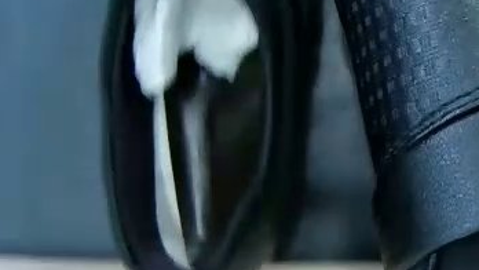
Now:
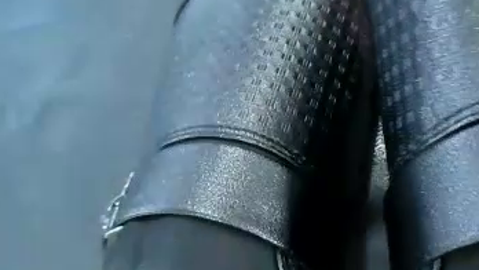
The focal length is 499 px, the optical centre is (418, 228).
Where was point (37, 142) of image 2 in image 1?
out of view
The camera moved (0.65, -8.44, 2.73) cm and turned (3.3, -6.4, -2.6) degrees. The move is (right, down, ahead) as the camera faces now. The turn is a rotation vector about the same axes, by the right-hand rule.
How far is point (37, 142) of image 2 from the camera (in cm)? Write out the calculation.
Match in image 1: out of view, so can't triangulate
Depth by eye ≈ 20.5 cm
